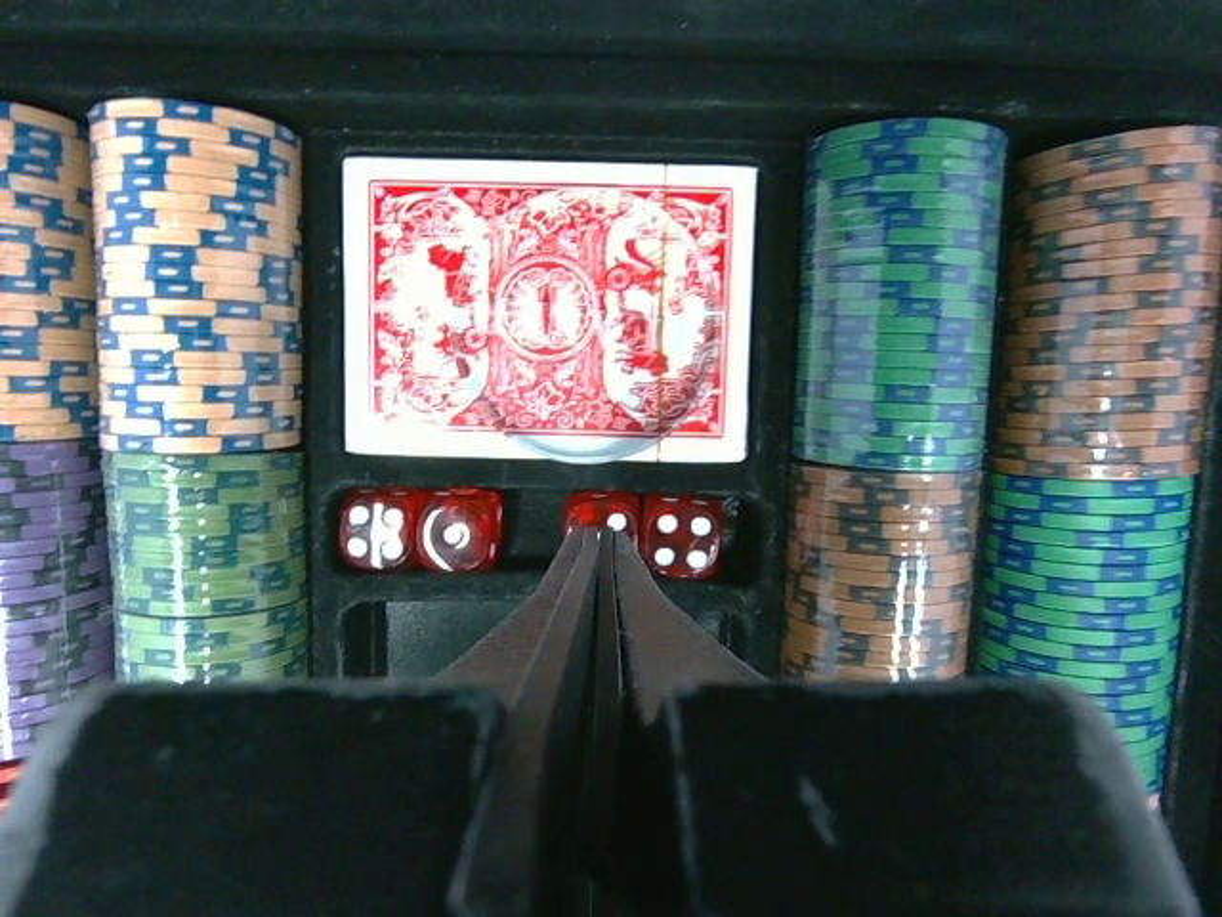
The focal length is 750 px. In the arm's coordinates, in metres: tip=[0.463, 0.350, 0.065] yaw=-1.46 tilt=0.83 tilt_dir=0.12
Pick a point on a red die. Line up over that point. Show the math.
Red die: at (680, 526)
Spot straight below the gripper: (597, 549)
Offset right in the image ≈ 0.018 m
Offset up in the image ≈ 0.002 m
Image right, in the arm's axes = (cos(yaw), sin(yaw)) = (cos(-1.46), sin(-1.46)) = (0.111, -0.994)
Image up, in the arm's axes = (-sin(yaw), cos(yaw)) = (0.994, 0.111)
Move = offset right × image right + offset up × image up = 0.018 × (0.111, -0.994) + 0.002 × (0.994, 0.111) = (0.004, -0.018) m
New position = tip + move = (0.463, 0.350) + (0.004, -0.018) = (0.467, 0.332) m
Length of the move = √(0.004² + (-0.018)²) = 0.018 m
Lined up before moving (within 0.02 m)? 0.018 < 0.02, so yes
